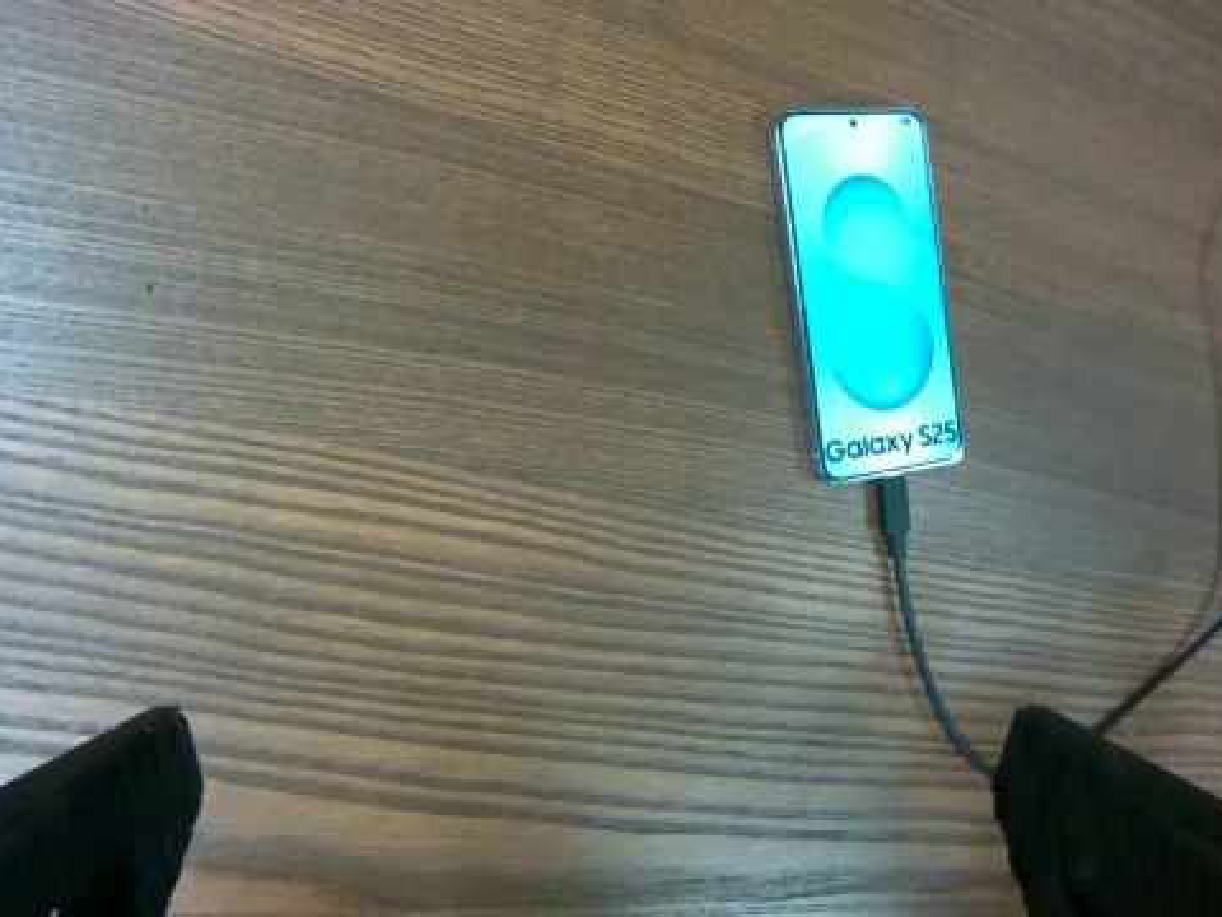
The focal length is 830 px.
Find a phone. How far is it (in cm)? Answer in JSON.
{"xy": [854, 164], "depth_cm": 32.6}
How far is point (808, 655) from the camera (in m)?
0.328
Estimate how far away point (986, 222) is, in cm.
36.0
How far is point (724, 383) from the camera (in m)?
0.316
